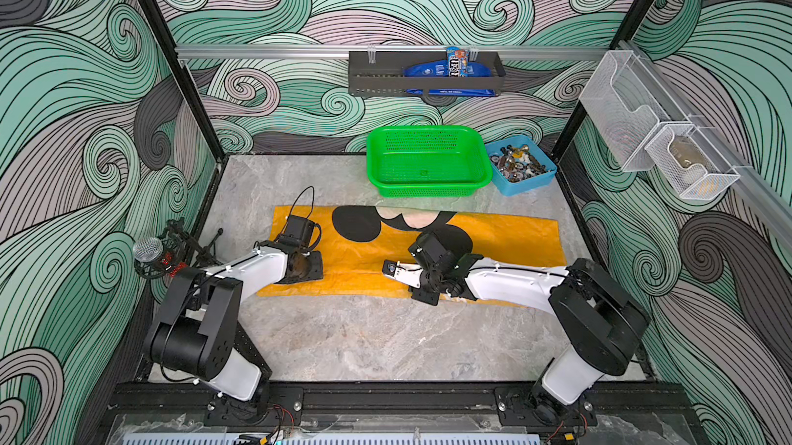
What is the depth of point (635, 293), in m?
0.913
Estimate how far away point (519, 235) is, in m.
1.021
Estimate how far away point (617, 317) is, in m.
0.432
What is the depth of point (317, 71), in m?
1.046
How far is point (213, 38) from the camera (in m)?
0.962
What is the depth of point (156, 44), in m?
0.931
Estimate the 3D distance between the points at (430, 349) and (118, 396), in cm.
69.0
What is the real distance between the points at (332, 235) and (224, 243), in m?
0.310
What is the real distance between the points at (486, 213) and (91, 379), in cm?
102.1
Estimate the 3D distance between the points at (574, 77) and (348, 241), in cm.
81.9
